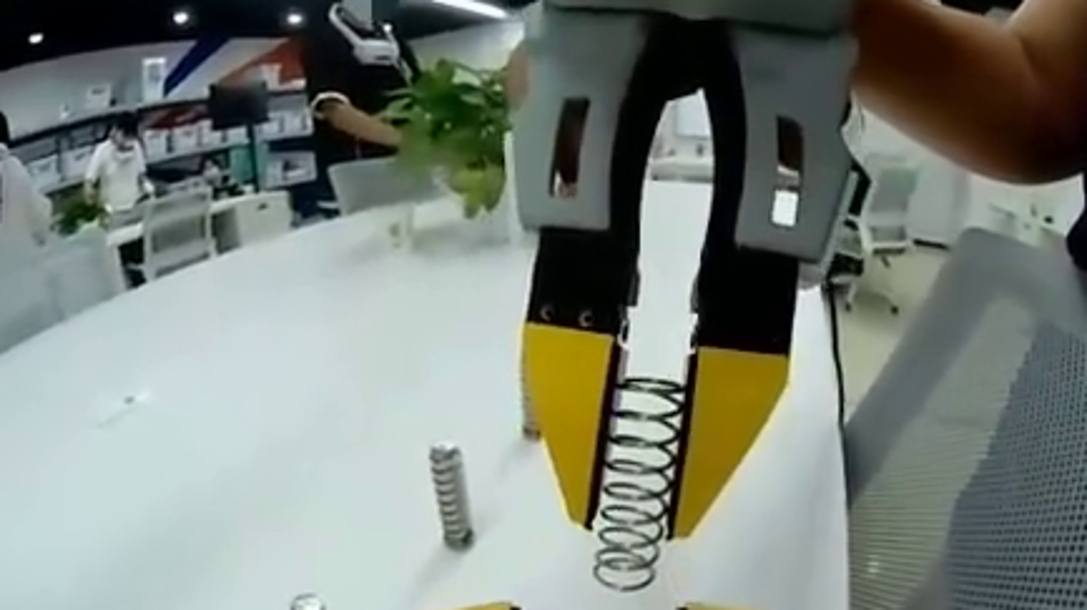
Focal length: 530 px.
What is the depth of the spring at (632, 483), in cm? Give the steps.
Physical span ~ 1.6 cm
Edge pixels: (603, 479), (672, 490)
Span in the image = sqrt((672 - 603)**2 + (490 - 479)**2) = 70 px
Distance = focal length * physical span / span in the image = 530 * 1.6 / 70 = 12.1 cm
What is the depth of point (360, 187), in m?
1.288
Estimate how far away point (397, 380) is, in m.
0.405
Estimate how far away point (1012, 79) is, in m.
0.203
